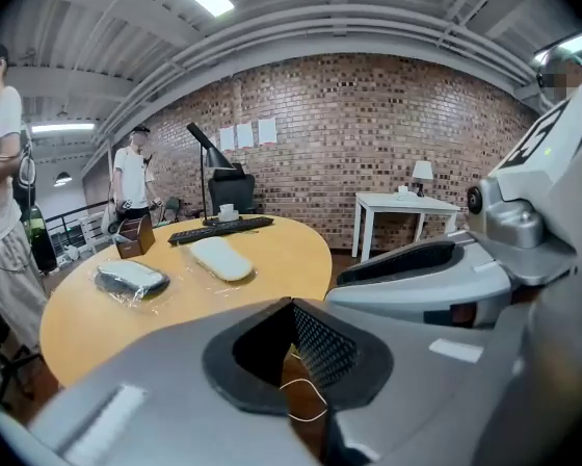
Between the spot at pixel 346,171 and the spot at pixel 366,200, what's the distance in cm? A rough figure will do.
My estimate is 49 cm.
The spot at pixel 268,98 is how far from the camera in cm? A rough figure will do.
The camera is 144 cm from the spot at pixel 268,98.
Say whether the spot at pixel 346,171 is located less than 100 cm from the camera that shot this. Return a boolean.
False
What depth would a depth sensor at the camera report for the white slipper at 220,260 in cm? A rough figure will do.
The white slipper at 220,260 sits about 36 cm away.
I'm checking: the spot at pixel 303,138 further than 84 cm from the camera? Return a boolean.
True
Where along the depth axis is the spot at pixel 414,216, counting from the camera in cm? A rough figure will do.
I'd say 155 cm.
Note to self: check how much farther the spot at pixel 292,143 is from the camera than the spot at pixel 366,200. [cm] A rough figure will do.
Estimated 31 cm.
